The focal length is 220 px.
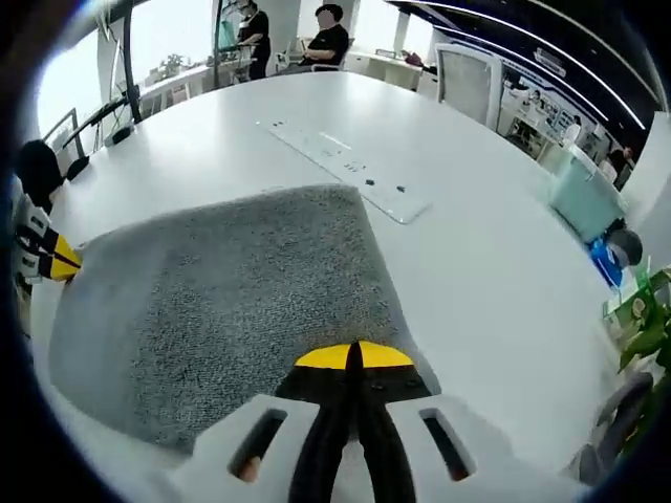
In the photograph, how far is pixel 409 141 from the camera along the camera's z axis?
0.31 metres

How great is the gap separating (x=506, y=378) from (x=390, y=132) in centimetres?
36.0

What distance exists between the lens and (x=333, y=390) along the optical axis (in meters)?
0.07

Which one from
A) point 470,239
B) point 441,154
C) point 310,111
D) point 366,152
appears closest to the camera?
point 470,239

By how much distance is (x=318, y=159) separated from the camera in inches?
9.56

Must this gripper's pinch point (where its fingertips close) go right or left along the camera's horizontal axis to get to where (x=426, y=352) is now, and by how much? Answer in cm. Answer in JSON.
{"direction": "right", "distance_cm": 4.0}

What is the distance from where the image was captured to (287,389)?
0.216 ft

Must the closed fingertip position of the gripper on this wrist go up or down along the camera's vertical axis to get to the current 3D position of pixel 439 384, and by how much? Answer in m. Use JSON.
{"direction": "down", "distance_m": 0.033}

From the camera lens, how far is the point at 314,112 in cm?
34.8

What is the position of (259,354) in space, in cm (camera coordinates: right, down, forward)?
(-4.6, 5.8, 10.0)

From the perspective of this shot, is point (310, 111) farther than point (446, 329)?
Yes

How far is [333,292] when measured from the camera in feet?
0.40

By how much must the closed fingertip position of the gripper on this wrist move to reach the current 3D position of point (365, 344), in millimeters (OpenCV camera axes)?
(-2, -5, -25)

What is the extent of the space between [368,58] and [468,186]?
3088mm

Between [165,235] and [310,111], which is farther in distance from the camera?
[310,111]

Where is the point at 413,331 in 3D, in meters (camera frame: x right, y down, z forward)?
(0.044, 0.058, 0.133)

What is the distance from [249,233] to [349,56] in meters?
3.40

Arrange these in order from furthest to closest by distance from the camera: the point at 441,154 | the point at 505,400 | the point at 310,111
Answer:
the point at 310,111 → the point at 441,154 → the point at 505,400

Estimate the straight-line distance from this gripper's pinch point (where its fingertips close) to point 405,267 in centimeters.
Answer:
6.2

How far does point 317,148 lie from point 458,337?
0.840 feet

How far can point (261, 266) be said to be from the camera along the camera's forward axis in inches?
4.96

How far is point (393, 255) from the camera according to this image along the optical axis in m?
0.17

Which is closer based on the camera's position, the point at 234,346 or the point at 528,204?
the point at 234,346

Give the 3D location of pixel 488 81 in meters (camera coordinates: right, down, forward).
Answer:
(0.496, -0.574, 0.497)

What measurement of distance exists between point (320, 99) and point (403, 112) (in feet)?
0.61

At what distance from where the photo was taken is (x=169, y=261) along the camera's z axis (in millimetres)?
119

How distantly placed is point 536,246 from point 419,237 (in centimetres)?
18.0
